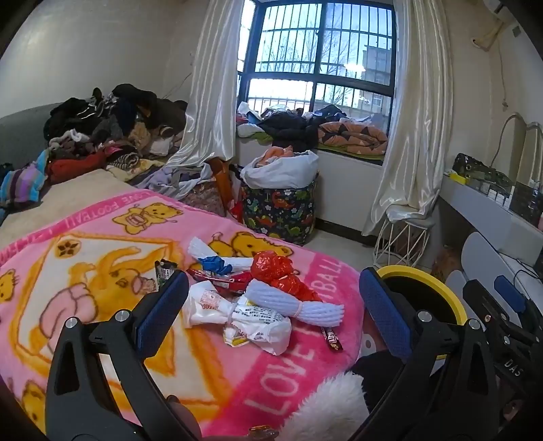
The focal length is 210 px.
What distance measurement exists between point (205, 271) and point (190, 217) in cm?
31.2

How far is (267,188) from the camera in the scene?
49.35 inches

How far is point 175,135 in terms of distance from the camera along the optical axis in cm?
159.3

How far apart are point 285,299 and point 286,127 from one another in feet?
5.121

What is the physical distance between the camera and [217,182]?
162.4 centimetres

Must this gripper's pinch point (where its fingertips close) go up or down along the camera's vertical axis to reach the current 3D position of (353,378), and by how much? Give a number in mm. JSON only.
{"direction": "down", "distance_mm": 156}

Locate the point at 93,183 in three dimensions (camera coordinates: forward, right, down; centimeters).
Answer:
(80.9, -95.2, -17.3)

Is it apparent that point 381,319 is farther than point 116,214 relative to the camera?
No

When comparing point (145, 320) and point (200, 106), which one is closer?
point (145, 320)

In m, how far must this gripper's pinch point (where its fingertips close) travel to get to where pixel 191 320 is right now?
0.198

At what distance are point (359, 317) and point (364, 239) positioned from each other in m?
1.355

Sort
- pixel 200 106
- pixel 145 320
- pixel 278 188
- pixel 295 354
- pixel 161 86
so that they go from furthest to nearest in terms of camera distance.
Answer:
pixel 161 86
pixel 200 106
pixel 278 188
pixel 295 354
pixel 145 320

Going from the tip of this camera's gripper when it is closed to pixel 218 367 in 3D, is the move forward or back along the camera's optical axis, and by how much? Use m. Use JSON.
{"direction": "forward", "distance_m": 0.085}

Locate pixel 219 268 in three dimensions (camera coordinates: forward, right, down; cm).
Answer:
(35.1, -9.1, 9.3)

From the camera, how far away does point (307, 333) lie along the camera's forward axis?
0.966ft

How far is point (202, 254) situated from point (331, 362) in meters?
0.310

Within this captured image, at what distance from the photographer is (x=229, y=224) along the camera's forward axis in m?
0.564

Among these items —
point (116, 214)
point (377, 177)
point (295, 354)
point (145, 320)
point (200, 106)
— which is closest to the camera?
point (145, 320)

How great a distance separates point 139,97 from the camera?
1.229 meters

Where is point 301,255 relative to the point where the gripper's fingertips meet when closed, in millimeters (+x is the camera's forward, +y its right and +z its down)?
(362, 73, 60)

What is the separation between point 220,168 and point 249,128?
0.455m

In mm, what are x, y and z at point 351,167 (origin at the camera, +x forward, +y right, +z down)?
(1452, 595, -360)

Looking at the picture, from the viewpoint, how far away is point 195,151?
1.650 meters

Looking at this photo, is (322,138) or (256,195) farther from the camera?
(322,138)

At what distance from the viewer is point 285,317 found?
0.891ft

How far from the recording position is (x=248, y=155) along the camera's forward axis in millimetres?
1845

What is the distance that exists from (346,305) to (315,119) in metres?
1.522
